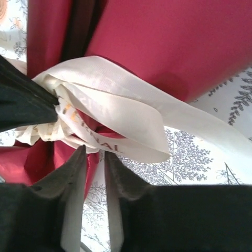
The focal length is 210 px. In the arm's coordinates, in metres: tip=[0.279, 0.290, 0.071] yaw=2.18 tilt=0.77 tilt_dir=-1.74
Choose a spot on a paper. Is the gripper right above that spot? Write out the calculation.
Paper: at (180, 42)
Where the gripper would land: (130, 128)
Gap right in the picture ≈ 0.051 m
Gap up in the picture ≈ 0.073 m
Picture right, in the arm's axes = (cos(yaw), sin(yaw)) = (cos(2.18), sin(2.18)) = (-0.572, 0.820)
Picture up, in the arm's axes = (-sin(yaw), cos(yaw)) = (-0.820, -0.572)
Move = gap right × picture right + gap up × picture up = 0.051 × (-0.572, 0.820) + 0.073 × (-0.820, -0.572) = (-0.089, 0.000) m
Target = tip + move = (0.279, 0.290) + (-0.089, 0.000) = (0.190, 0.290) m
Length of the move = √((-0.089)² + 0.000²) = 0.089 m
Lined up (within 0.02 m)? 0.089 ≥ 0.02, so no
